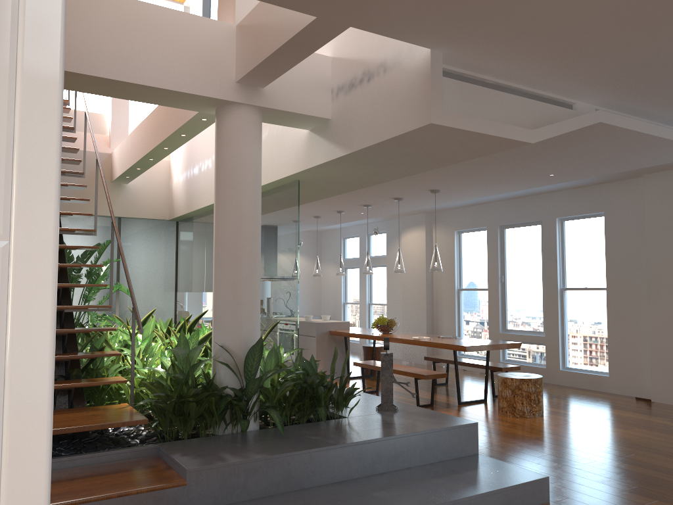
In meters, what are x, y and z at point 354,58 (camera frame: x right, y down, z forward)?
(0.13, -1.36, 4.11)

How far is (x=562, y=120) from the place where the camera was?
4.23m

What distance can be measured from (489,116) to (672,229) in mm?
4142

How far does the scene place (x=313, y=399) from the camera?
4.23 meters

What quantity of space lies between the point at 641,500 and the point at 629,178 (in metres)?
4.78

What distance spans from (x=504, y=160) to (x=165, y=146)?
129 inches

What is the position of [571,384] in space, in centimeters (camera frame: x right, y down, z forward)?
(320, 180, 795)

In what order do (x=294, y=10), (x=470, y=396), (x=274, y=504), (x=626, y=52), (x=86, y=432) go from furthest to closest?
(x=470, y=396) → (x=86, y=432) → (x=626, y=52) → (x=274, y=504) → (x=294, y=10)

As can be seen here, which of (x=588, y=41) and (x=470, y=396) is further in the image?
(x=470, y=396)

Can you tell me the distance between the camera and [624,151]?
514cm

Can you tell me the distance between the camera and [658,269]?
6.86 metres

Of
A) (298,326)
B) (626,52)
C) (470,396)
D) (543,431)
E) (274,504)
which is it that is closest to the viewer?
(274,504)

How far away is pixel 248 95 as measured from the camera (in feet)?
13.1

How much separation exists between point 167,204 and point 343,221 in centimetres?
332

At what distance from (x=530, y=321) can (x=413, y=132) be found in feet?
19.3

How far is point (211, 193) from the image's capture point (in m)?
6.52

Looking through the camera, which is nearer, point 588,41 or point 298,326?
point 588,41

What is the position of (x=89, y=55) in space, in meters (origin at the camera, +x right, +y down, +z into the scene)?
(-1.47, -1.17, 3.47)

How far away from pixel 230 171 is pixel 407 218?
7249 mm

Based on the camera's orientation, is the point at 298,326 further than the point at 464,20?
Yes

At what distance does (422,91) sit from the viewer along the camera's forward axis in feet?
11.4

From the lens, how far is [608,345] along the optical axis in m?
7.51

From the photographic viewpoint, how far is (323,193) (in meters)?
5.81
